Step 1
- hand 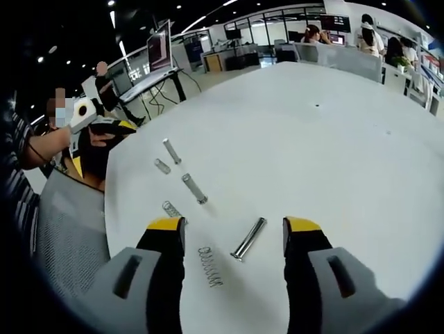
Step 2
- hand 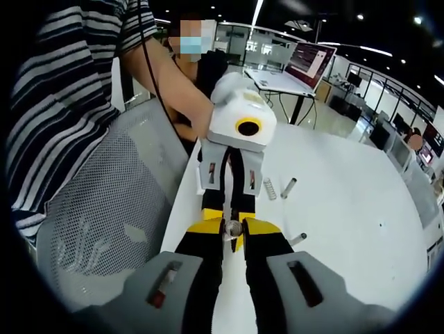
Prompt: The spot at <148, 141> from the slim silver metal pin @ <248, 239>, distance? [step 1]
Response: 39.9 centimetres

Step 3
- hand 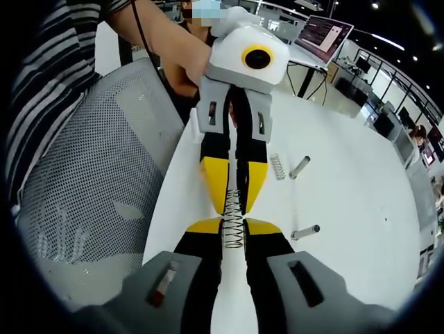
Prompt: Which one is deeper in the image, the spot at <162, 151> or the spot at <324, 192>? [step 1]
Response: The spot at <162, 151>

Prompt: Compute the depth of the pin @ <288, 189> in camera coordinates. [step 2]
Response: 29.0 centimetres

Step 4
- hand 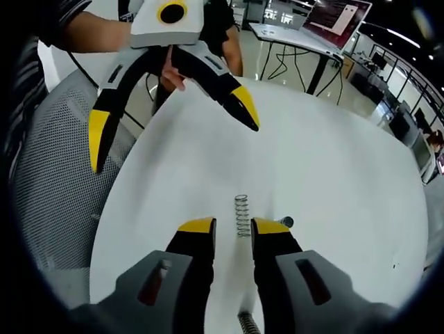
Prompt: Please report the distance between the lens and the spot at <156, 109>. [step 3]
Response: 23.2 centimetres

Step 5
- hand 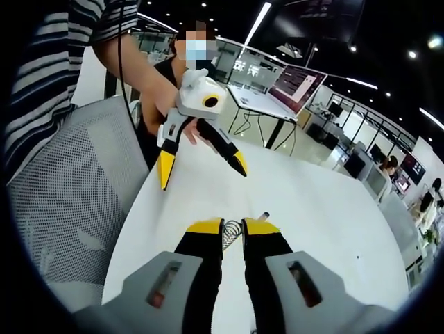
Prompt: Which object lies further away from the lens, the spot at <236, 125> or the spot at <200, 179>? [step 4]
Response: The spot at <236, 125>

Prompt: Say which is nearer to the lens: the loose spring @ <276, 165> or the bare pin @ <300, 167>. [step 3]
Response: The bare pin

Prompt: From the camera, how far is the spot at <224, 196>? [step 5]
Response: 31.7 centimetres

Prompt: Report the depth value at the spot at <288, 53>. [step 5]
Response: 373.8 centimetres

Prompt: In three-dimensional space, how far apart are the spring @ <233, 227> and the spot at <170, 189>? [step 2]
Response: 21.6 centimetres

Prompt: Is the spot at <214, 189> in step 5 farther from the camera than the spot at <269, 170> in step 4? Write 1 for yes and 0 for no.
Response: 1

